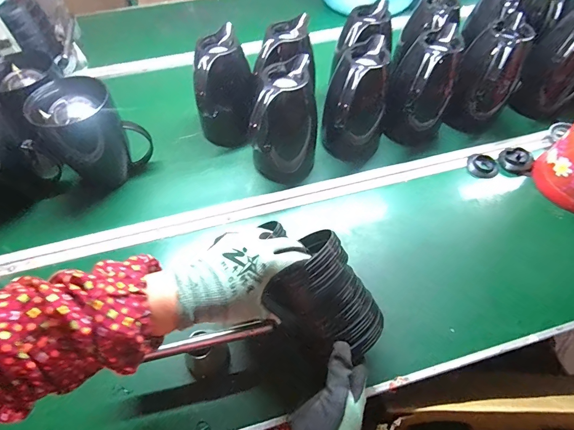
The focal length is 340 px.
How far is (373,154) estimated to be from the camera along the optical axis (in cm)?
71.0

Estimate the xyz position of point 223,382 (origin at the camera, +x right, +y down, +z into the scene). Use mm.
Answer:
(-90, 237, 475)

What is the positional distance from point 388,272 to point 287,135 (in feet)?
0.997

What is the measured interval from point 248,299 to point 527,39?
679 mm

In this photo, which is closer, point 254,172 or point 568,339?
point 254,172

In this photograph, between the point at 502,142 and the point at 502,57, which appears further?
the point at 502,142

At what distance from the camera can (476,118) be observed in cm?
72.1

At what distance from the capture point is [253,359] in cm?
48.5

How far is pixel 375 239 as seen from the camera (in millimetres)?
620

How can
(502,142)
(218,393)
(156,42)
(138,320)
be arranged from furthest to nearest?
(156,42), (502,142), (218,393), (138,320)

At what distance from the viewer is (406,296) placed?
0.558 meters

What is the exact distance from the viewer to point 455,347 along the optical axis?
19.69 inches

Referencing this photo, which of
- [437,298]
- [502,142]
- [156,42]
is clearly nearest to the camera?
[437,298]

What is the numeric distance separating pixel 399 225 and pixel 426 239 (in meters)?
0.056

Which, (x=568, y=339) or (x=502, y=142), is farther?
(x=568, y=339)

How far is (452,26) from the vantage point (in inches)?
24.66

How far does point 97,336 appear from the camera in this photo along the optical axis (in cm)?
28.0

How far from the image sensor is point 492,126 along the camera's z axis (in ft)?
2.414

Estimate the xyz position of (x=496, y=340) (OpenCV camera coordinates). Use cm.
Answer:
(30.7, 18.4, 50.7)

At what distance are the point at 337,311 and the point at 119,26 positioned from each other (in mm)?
1033

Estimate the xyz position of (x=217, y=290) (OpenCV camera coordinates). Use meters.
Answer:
(-0.071, 0.076, 0.337)

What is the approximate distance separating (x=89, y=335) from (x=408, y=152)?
66.6 cm

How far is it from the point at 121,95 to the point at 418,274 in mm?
814
